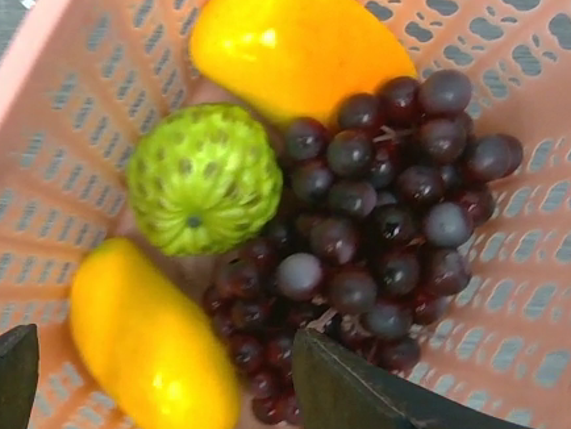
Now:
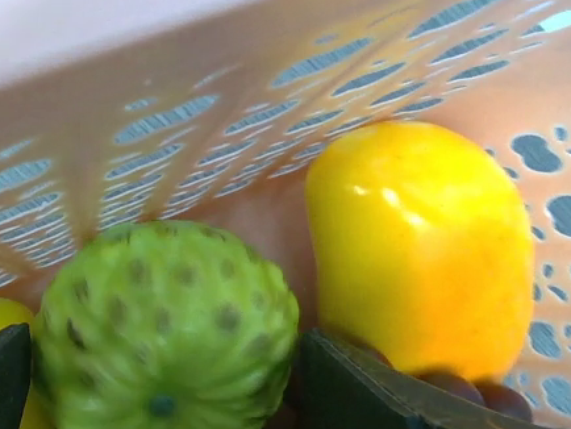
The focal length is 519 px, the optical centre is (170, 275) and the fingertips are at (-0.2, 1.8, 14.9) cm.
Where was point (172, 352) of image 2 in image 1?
[173, 195]
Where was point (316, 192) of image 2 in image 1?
[200, 64]
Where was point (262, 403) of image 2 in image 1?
[241, 194]
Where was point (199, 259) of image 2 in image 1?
[164, 141]
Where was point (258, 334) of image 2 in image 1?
[207, 164]
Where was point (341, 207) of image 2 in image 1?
[212, 63]
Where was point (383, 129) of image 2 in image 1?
[207, 7]
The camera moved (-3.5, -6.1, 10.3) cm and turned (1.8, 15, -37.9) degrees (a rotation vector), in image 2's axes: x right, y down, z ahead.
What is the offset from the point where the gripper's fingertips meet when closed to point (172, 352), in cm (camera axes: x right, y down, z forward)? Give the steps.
Same point in image 1: (173, 195)
Lens distortion: small
With the camera's turn undone = (173, 195) rotated by (-1.8, -15, 37.9) degrees = (89, 184)
Disparity in y = 184 - 352 = -168 px
Pixels from centre = 184 - 275 = -91 px
Depth = (focal length × move down - pixels from centre × move ahead) / disparity = (519 × (-6.1) - (-91) × 10.3) / (-168) = (-3165.9 - (-937.3)) / (-168) = -2228.6 / (-168) = 13.3 cm
Right of the camera = (x - centre x) × depth / focal length = (172 - 170) × 13.3 / 519 = 0.1 cm
Down from the camera = (y - centre y) × depth / focal length = (352 - 275) × 13.3 / 519 = 2.0 cm
From the fingertips = (right, down, depth) - fingertips = (0.1, 2.0, 13.3) - (-0.2, 1.8, 14.9) = (0.3, 0.2, -1.6) cm
If I closed now, would that point be between the fingertips? maybe
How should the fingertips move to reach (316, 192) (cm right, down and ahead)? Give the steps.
Same point in image 1: (200, 64)
Lens distortion: small
With the camera's turn undone = (200, 64) rotated by (-1.8, -15, 37.9) degrees = (190, 103)
Disparity in x = 190 - 316 = -126 px
Pixels from centre = 190 - 170 = 20 px
Depth = (focal length × move right - pixels from centre × move ahead) / disparity = (519 × (-3.5) - 20 × 10.3) / (-126) = (-1816.5 - 206) / (-126) = -2022.5 / (-126) = 16.1 cm
Right of the camera = (x - centre x) × depth / focal length = (316 - 170) × 16.1 / 519 = 4.5 cm
Down from the camera = (y - centre y) × depth / focal length = (192 - 275) × 16.1 / 519 = -2.6 cm
From the fingertips = (right, down, depth) - fingertips = (4.5, -2.6, 16.1) - (-0.2, 1.8, 14.9) = (4.7, -4.4, 1.2) cm
If I closed now, would that point be between the fingertips? no
